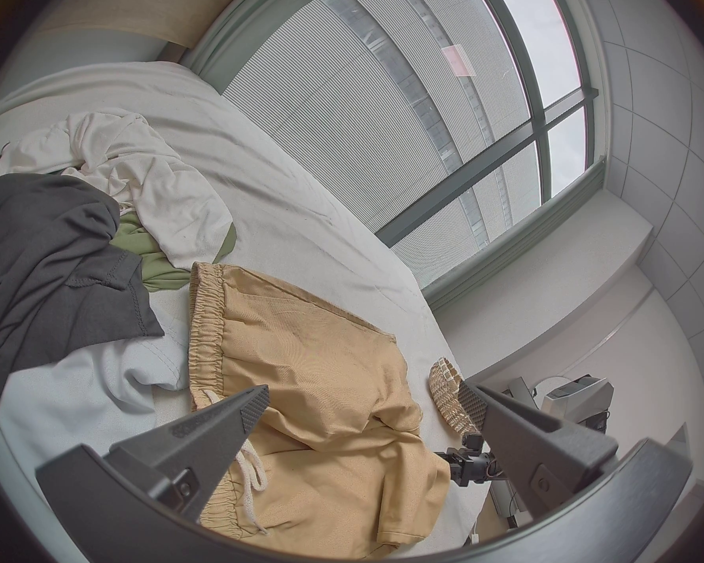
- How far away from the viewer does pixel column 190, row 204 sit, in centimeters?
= 21.6
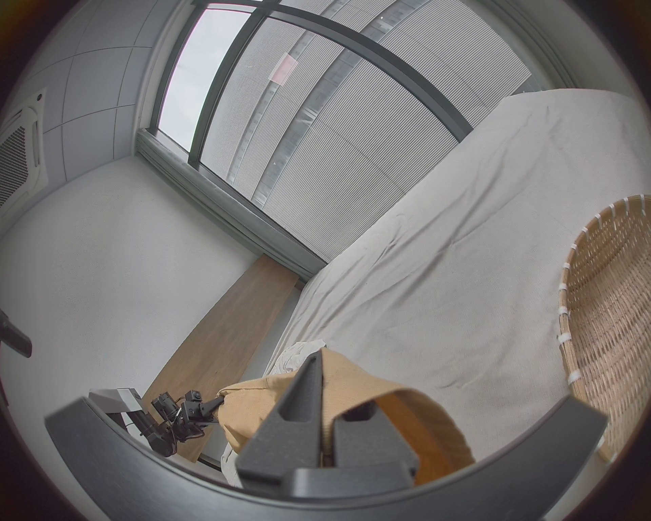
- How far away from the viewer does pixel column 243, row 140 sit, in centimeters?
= 113.0
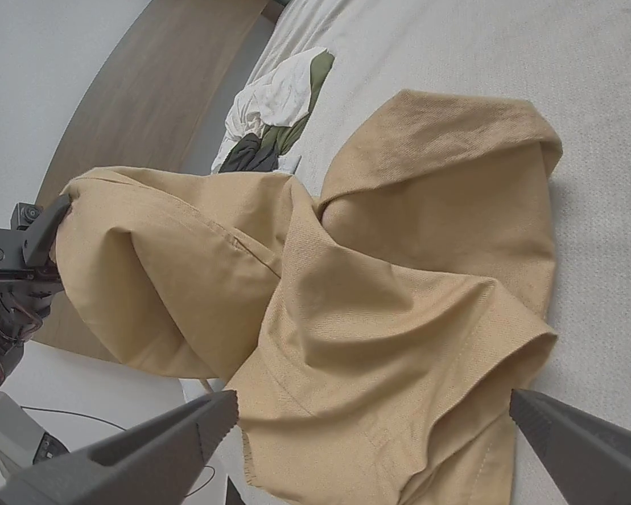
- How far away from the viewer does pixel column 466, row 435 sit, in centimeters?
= 9.3
